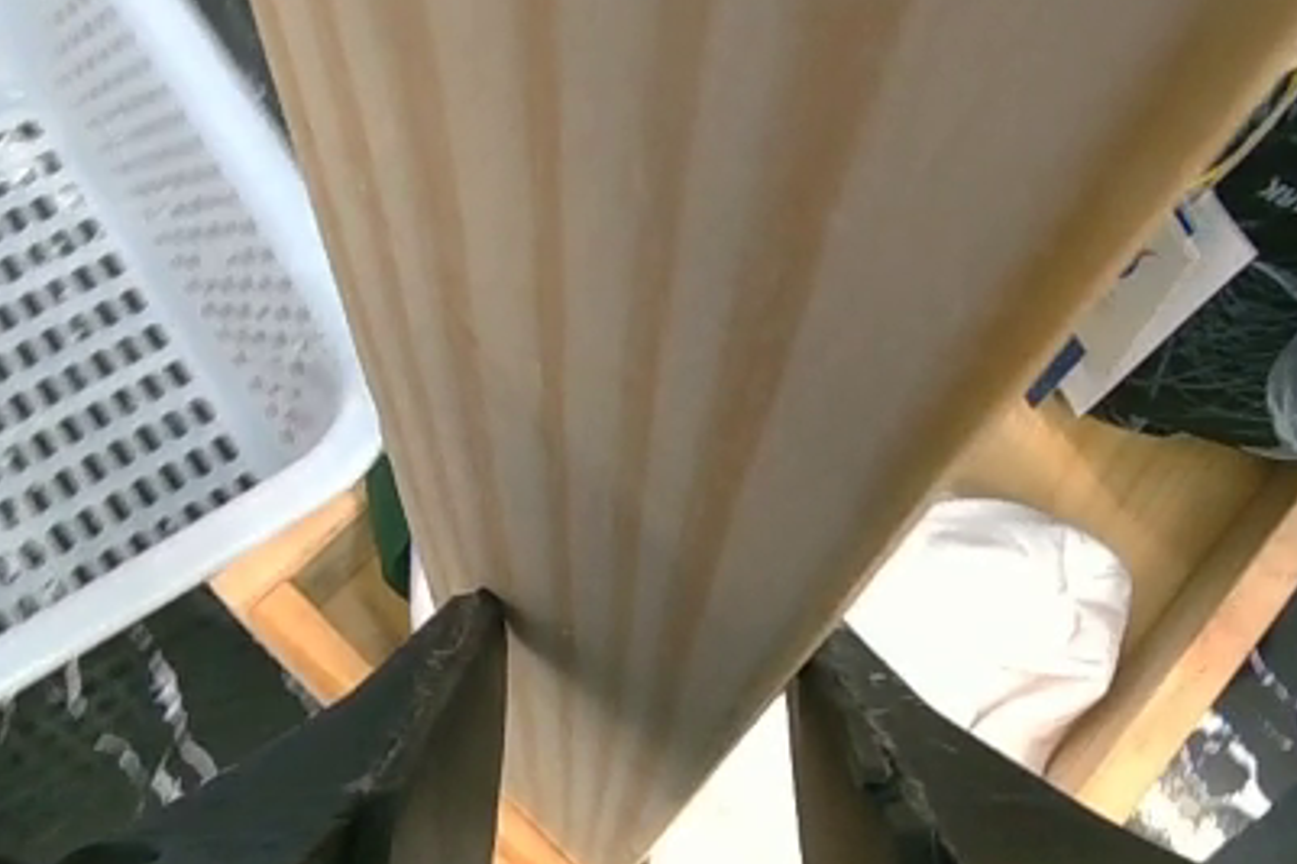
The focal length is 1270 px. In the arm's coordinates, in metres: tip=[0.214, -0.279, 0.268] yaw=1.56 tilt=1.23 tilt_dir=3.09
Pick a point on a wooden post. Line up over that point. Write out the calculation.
Wooden post: at (700, 176)
Spot straight below the gripper: (654, 641)
Offset right in the image ≈ -0.009 m, ignoring height (the point only appears right of the landing spot because of the viewpoint)
Offset up in the image ≈ 0.003 m
Image right, in the arm's axes = (cos(yaw), sin(yaw)) = (cos(1.56), sin(1.56)) = (0.011, 1.000)
Image up, in the arm's axes = (-sin(yaw), cos(yaw)) = (-1.000, 0.011)
Move = offset right * image right + offset up * image up = -0.009 * (0.011, 1.000) + 0.003 * (-1.000, 0.011) = (-0.003, -0.009) m
Goal = tip + move = (0.214, -0.279) + (-0.003, -0.009) = (0.211, -0.288) m
Length of the move = sqrt((-0.003)^2 + (-0.009)^2) = 0.009 m
Lined up before the move (within 0.02 m)? 0.009 < 0.02, so yes
